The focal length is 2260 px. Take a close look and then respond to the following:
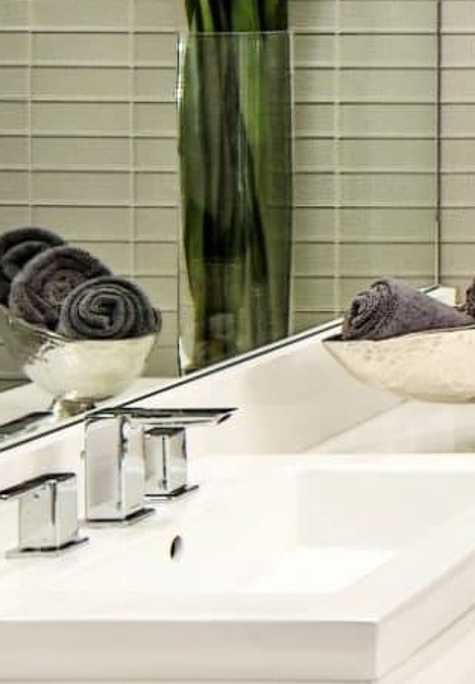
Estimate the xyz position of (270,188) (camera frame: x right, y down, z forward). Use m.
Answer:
(0.04, -0.18, 2.61)

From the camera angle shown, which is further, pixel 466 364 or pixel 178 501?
pixel 466 364

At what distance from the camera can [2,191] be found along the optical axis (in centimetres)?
190

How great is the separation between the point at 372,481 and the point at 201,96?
18.3 inches

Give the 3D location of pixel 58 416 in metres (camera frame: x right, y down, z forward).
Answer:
(-0.16, 0.07, 2.03)

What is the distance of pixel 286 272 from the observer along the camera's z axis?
267cm

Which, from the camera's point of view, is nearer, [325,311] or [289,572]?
[289,572]

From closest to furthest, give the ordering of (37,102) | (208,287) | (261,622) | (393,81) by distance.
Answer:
(261,622) < (37,102) < (208,287) < (393,81)

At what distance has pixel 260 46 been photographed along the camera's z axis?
2.56 m

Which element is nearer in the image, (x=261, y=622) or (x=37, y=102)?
(x=261, y=622)

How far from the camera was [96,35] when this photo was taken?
82.0 inches

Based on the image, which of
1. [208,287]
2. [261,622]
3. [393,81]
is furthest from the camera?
[393,81]

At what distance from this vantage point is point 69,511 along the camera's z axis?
73.0 inches

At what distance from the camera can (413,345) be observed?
8.09 feet

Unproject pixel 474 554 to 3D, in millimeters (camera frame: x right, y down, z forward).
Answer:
(185, 166, 1751)

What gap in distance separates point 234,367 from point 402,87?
0.74 m

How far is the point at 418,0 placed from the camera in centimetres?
317

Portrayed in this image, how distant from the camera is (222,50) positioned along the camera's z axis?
245cm

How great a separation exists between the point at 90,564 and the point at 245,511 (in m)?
0.34

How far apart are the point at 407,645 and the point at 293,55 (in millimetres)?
1239

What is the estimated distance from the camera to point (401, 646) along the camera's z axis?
156 centimetres

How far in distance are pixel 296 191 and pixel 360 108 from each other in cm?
29

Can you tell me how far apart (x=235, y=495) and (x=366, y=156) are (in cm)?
95
